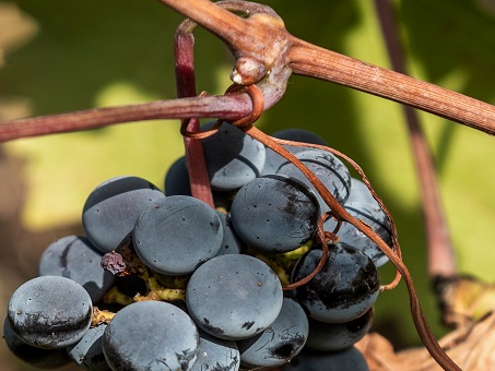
What's the grasp width for the single round grape at pixel (234, 296)?
Answer: 14 mm
If I drew a straight line from the single round grape at pixel (234, 296) to the grape bunch in background at pixel (210, 285), how long would it be?
Answer: 4 mm
